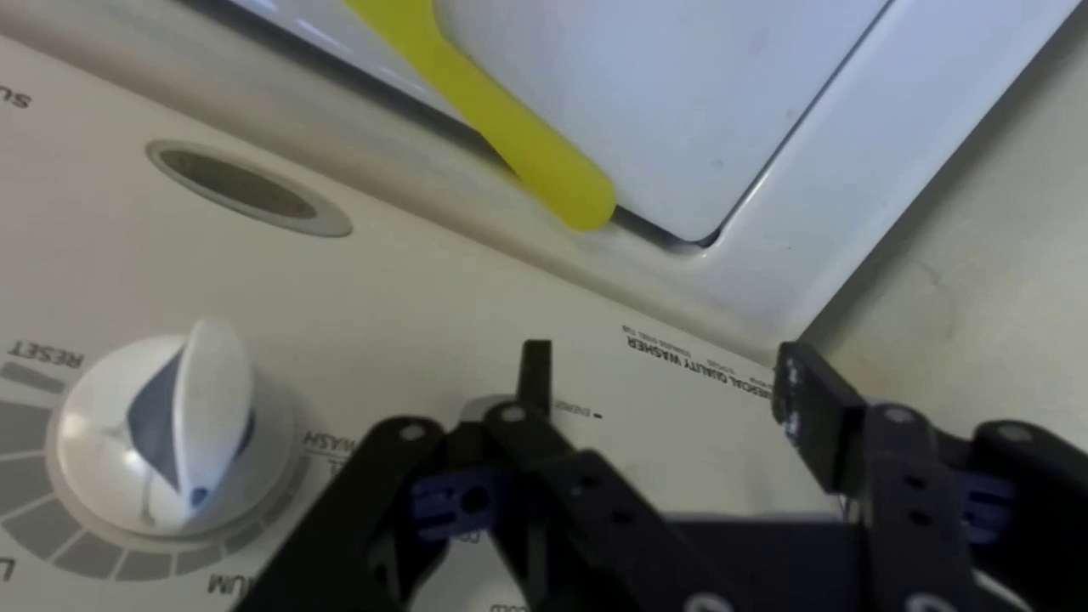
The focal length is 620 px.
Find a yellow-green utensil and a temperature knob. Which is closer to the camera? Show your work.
Yellow-green utensil: pixel (561, 175), depth ≈ 22.4 cm
Temperature knob: pixel (175, 432), depth ≈ 10.0 cm
Comparison: 10.0 < 22.4
Closer to the camera: temperature knob
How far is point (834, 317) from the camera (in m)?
0.370
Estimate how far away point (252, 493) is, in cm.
12.2
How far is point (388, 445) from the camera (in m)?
0.110
